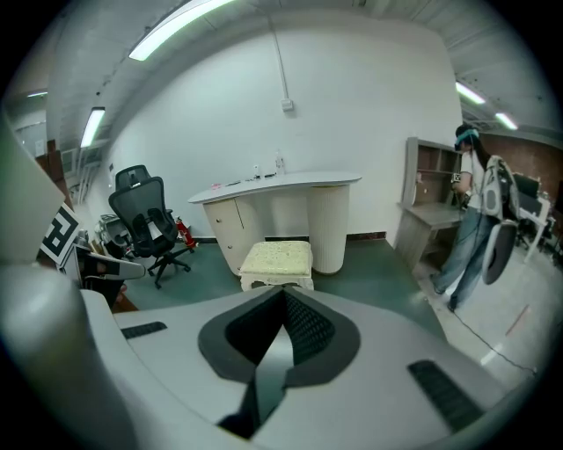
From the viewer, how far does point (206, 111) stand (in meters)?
0.906

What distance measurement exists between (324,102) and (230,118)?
30.78 inches

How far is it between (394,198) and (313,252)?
3.057 ft

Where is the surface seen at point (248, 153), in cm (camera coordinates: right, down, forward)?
(-29.8, -58.5, 104.2)

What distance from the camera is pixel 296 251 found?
65.4 cm

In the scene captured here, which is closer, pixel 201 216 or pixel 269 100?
pixel 269 100

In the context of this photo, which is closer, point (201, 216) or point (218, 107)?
point (218, 107)

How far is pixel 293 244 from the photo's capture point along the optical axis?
0.709 metres

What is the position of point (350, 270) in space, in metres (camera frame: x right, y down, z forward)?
(0.537, 0.389, 0.963)

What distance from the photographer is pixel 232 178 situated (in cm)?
115.7

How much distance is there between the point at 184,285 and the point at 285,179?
1.287 metres

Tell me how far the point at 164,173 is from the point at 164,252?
960 mm

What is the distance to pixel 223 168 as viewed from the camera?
1.123 m

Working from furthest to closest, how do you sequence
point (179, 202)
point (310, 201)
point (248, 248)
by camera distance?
point (179, 202) → point (248, 248) → point (310, 201)

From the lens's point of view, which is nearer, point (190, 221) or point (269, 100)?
point (269, 100)

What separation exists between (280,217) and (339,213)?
64.3 cm

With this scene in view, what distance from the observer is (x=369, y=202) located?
1.077m

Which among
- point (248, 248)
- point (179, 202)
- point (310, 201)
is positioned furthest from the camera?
point (179, 202)

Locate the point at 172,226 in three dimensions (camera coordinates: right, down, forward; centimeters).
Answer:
(-106.3, 4.4, 106.1)

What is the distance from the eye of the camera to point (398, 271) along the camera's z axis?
0.842 meters

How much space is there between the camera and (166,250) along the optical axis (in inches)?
38.76

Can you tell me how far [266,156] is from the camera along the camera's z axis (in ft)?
3.395

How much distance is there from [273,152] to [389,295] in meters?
1.386
